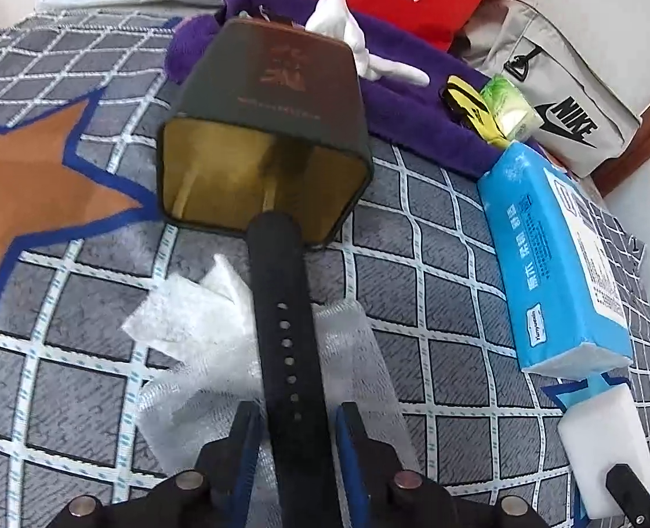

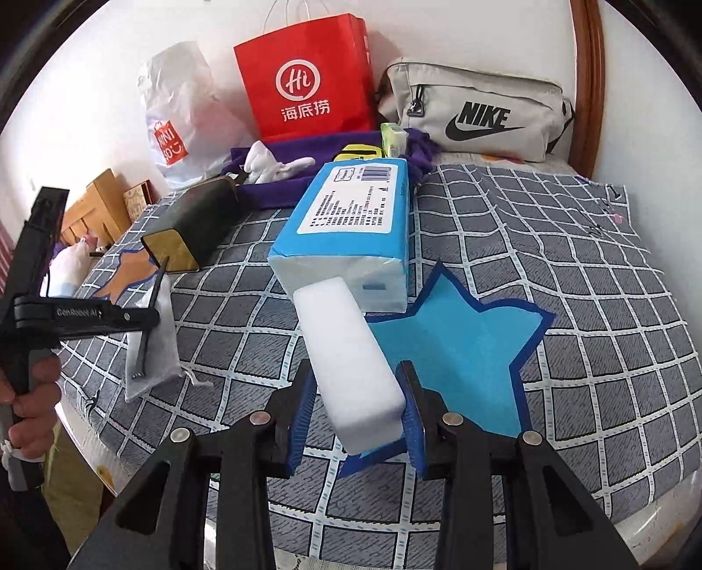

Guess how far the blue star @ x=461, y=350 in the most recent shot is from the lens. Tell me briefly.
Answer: I'd estimate 16.0 cm.
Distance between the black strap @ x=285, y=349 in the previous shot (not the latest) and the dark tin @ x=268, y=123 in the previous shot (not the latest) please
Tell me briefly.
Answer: It comes to 7.7 cm.
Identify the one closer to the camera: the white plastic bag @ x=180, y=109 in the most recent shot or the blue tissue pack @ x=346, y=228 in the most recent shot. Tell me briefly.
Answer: Closer: the blue tissue pack
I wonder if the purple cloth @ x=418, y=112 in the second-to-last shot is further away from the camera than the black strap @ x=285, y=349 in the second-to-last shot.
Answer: yes
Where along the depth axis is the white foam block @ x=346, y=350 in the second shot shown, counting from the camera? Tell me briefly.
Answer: About 11.0 cm from the camera.
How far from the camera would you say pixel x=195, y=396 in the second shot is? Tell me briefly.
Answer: 16.6 cm or so.
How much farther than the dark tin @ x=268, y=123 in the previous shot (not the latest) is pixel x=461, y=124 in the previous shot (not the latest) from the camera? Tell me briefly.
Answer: Around 16.7 cm, I think.
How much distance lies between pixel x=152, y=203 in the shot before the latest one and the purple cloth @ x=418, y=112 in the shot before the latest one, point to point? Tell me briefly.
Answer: Close to 18.0 cm.
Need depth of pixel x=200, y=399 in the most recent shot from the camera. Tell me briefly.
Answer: Maybe 16.5 cm.
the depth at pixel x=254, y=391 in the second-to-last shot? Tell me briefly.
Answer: I'd estimate 12.2 cm.
